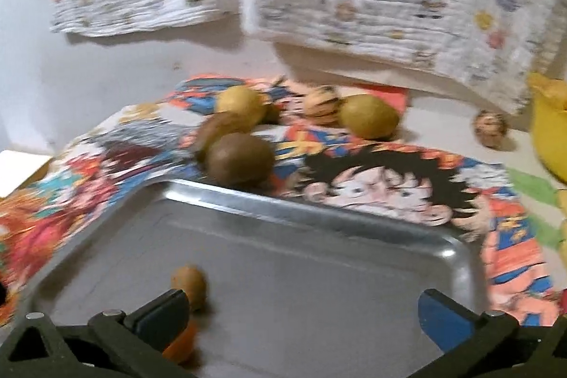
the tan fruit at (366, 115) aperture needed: 2.7 inches.
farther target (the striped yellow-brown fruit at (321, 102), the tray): The striped yellow-brown fruit.
